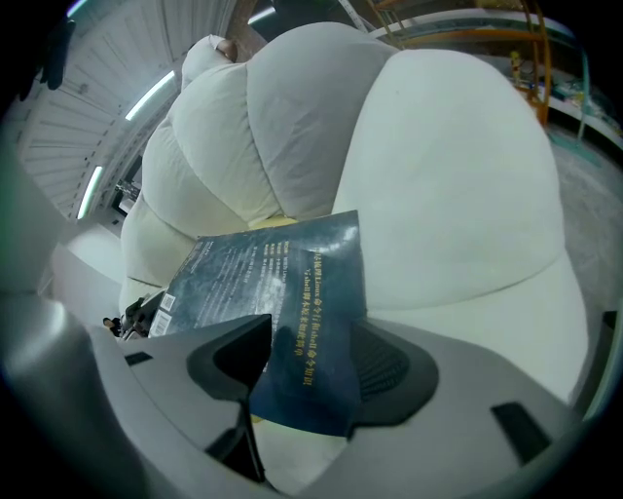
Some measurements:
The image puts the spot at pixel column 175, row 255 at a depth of 29.2 centimetres.
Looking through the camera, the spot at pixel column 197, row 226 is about 30.0 centimetres away.
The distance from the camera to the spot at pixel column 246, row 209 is 30.0 centimetres.
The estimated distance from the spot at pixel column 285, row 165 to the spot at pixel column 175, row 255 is 35.0 centimetres.
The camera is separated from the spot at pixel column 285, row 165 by 19.7 centimetres.
